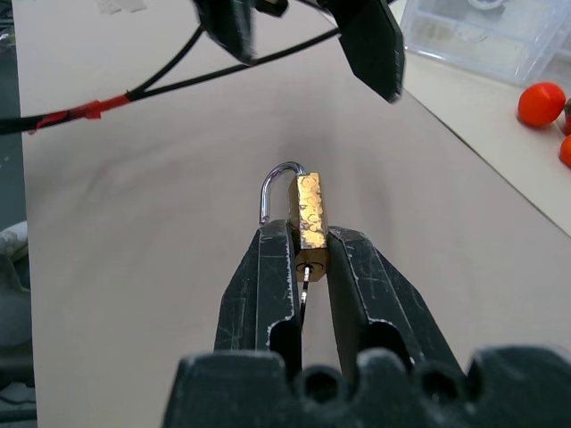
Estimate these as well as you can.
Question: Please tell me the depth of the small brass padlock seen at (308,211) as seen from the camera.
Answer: 0.097 m or so.

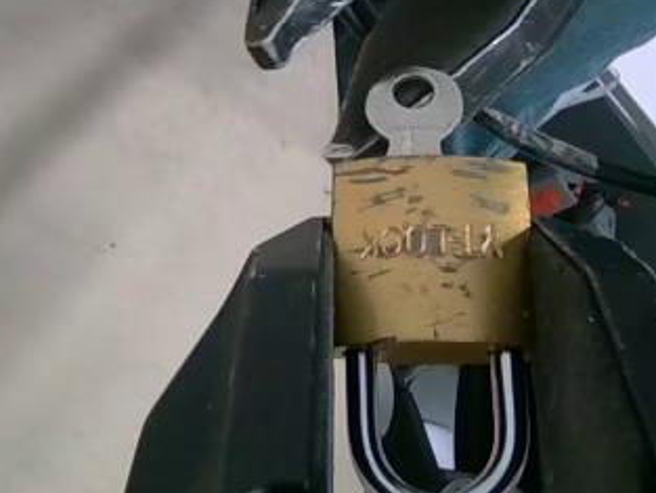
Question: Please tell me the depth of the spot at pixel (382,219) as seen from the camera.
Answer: 0.092 m or so.

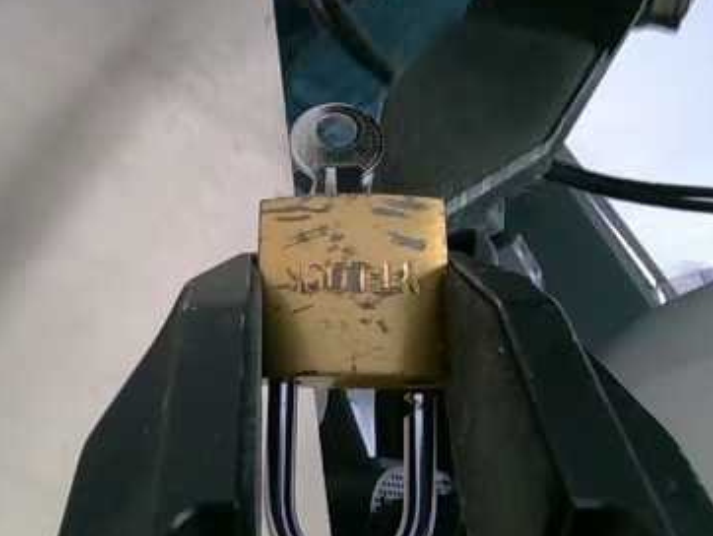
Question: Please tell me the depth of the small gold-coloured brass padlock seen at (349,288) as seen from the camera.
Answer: 0.097 m or so.

